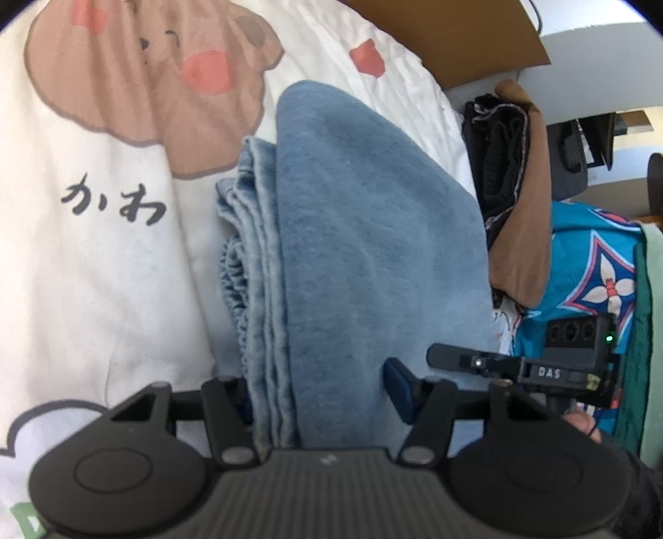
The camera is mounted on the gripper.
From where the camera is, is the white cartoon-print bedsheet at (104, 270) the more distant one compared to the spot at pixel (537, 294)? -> no
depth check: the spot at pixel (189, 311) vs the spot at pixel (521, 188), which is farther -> the spot at pixel (521, 188)
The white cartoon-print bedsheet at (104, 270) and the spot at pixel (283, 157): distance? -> 8.6 cm
